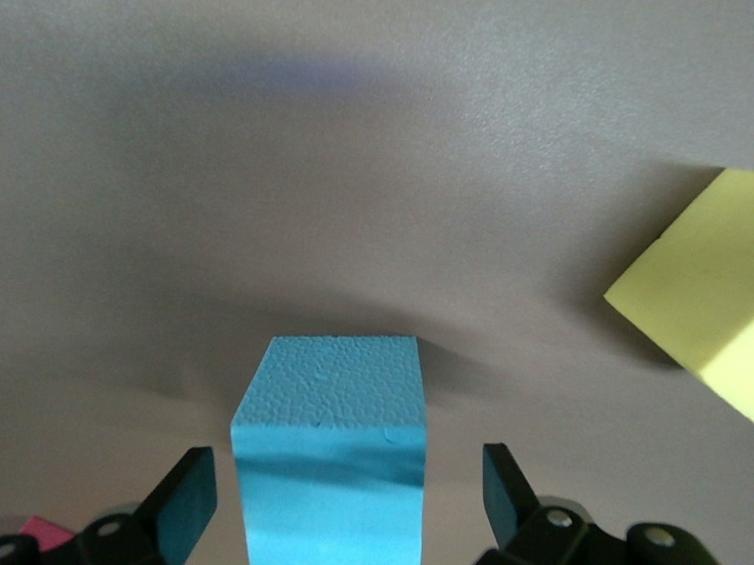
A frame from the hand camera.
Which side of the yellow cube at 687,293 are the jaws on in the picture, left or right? left
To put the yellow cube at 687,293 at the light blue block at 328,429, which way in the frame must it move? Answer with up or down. down
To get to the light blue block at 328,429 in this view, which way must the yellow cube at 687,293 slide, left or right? left
